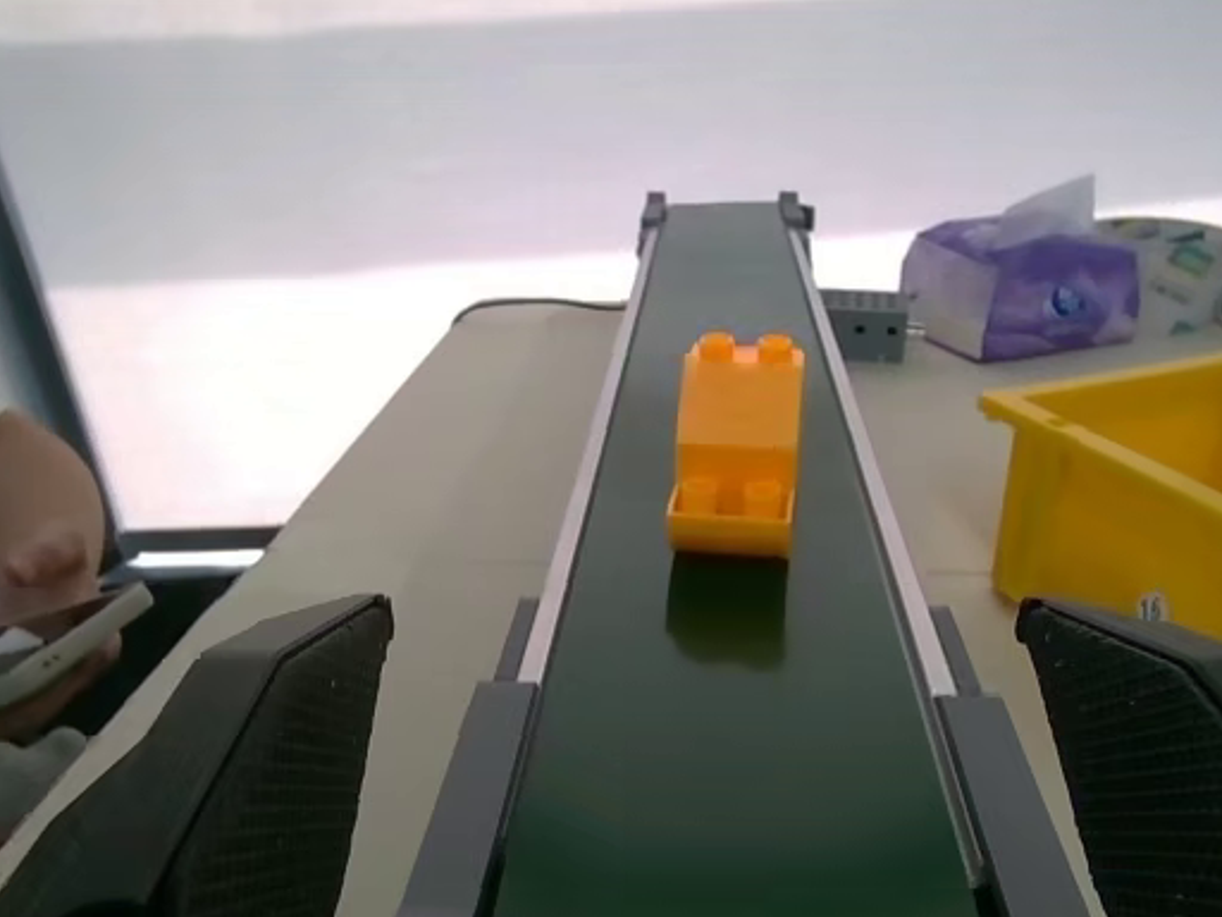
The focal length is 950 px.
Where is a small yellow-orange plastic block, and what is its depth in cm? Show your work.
Pixel: (741, 395)
Opposite edges: (727, 552), (744, 347)
Apparent size = sqrt((744 - 727)**2 + (552 - 347)**2) = 206 px
True size ~ 4.5 cm
Depth = focal length * true size / apparent size = 950 * 4.5 / 206 = 20.8 cm
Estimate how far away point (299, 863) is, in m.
0.08
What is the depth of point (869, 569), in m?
0.18
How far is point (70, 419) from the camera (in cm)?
98.4
